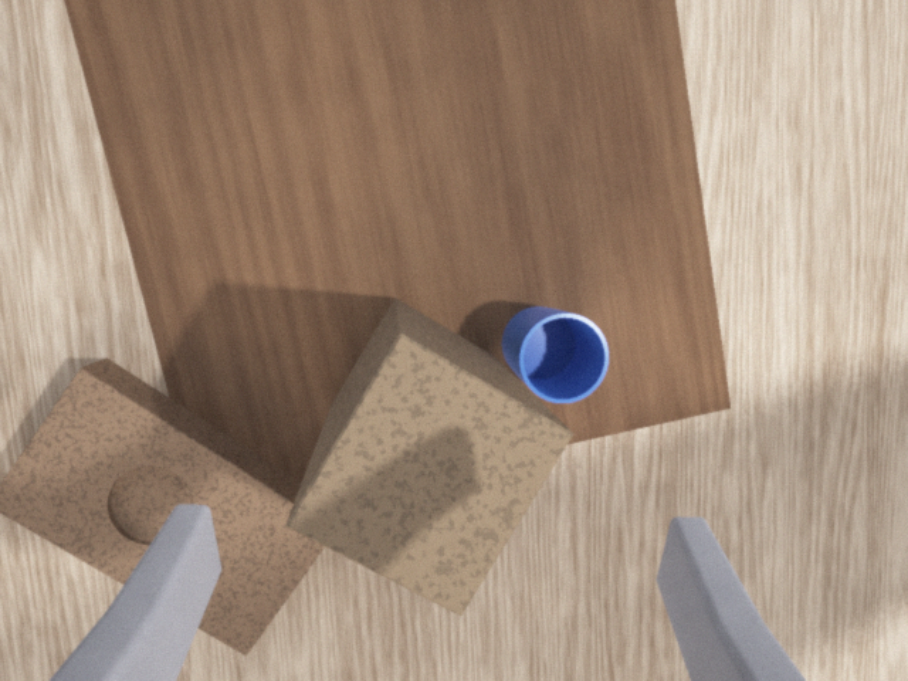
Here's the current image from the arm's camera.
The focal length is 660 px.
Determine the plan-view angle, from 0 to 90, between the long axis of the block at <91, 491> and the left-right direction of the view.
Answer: 36 deg
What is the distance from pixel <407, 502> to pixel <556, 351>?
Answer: 16 cm
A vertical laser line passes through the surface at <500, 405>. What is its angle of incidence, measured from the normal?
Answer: 1 deg
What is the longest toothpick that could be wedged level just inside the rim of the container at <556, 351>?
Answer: 4 cm
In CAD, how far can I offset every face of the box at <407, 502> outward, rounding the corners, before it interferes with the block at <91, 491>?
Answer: 4 cm
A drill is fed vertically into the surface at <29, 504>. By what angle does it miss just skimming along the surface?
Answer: 90 deg
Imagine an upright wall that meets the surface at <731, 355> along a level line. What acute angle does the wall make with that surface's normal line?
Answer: 2 deg
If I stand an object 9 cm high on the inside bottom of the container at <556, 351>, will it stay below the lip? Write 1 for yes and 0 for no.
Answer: 0
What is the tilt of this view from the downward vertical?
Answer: 9 deg
